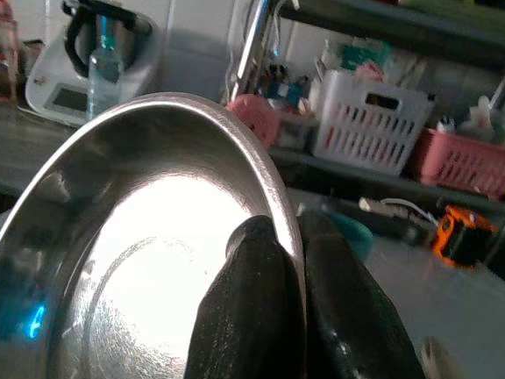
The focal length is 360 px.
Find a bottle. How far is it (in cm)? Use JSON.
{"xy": [104, 62], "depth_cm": 73.9}
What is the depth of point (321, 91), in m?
0.830
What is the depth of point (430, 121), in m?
0.836
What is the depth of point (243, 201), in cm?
12.6
